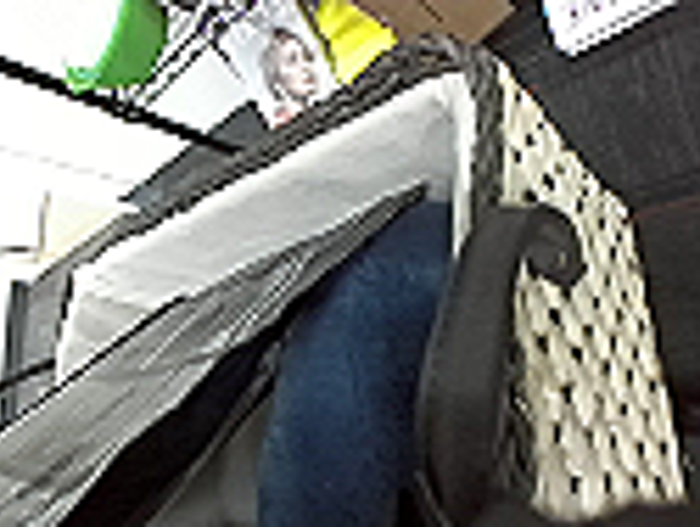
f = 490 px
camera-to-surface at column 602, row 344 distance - 221 millimeters
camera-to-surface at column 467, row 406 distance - 125 millimeters
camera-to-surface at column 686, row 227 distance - 677 millimeters
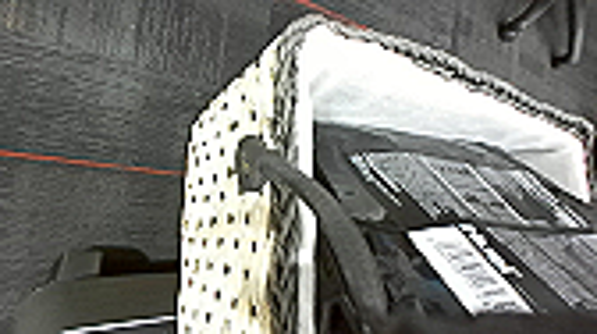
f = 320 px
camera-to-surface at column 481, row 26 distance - 1076 millimeters
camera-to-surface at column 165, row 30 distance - 603 millimeters
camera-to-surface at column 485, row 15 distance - 1085 millimeters
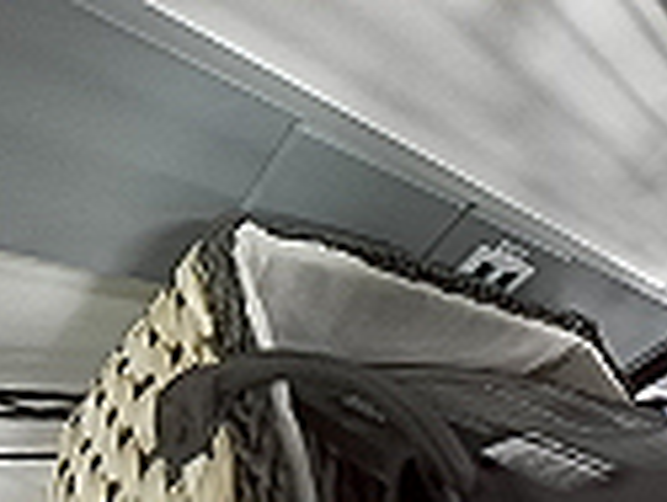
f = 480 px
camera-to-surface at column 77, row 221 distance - 228 millimeters
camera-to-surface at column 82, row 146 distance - 205 millimeters
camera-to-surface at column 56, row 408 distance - 313 millimeters
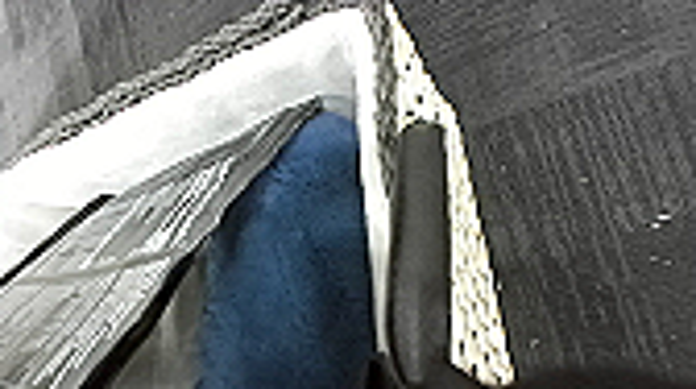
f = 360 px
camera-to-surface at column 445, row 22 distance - 452 millimeters
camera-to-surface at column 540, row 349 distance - 421 millimeters
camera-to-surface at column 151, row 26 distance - 744 millimeters
